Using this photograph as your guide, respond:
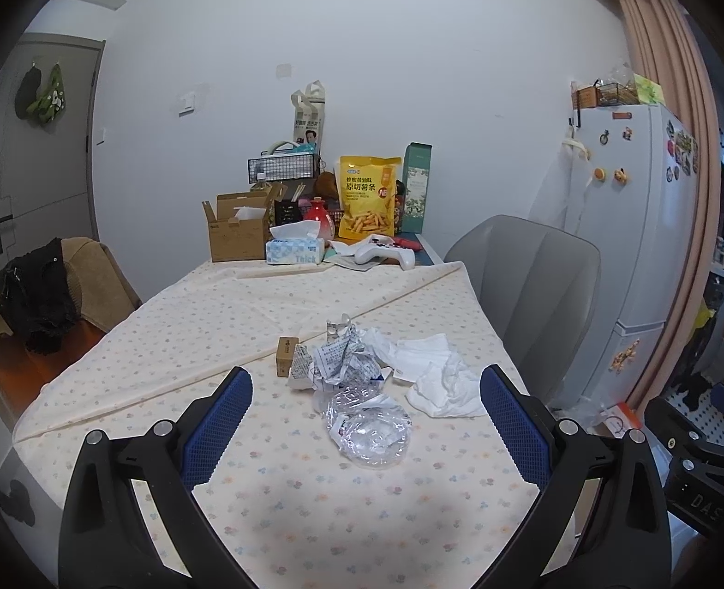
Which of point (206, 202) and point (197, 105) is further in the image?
point (197, 105)

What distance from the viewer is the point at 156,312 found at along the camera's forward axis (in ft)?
1.480

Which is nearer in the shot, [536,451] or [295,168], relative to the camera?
[536,451]

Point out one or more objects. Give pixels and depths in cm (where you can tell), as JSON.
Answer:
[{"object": "yellow snack bag", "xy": [367, 197], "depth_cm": 89.6}, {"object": "small brown box", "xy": [287, 356]}, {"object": "game controller", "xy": [385, 254], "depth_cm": 71.2}, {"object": "tissue box", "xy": [295, 252], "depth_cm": 67.8}, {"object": "crushed clear plastic wrapper", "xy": [369, 432]}, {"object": "flower-print tablecloth", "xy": [318, 511], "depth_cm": 18.7}]

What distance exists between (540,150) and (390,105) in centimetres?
70.0

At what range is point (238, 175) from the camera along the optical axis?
3.471 ft

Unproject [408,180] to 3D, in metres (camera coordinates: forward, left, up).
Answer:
(1.005, -0.174, 0.428)

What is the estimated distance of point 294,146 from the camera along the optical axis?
37.78 inches

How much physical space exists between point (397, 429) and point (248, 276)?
19.33 inches

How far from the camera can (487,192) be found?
107.9 cm

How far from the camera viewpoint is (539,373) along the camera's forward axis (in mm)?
559

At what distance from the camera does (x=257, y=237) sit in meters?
0.702

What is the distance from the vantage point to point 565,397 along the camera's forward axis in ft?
3.326

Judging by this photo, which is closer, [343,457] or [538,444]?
[538,444]

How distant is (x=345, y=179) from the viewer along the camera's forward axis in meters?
0.895

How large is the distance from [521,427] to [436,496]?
188mm

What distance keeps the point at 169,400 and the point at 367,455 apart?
247mm

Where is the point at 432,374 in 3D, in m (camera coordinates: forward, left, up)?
(0.313, -0.081, -0.093)
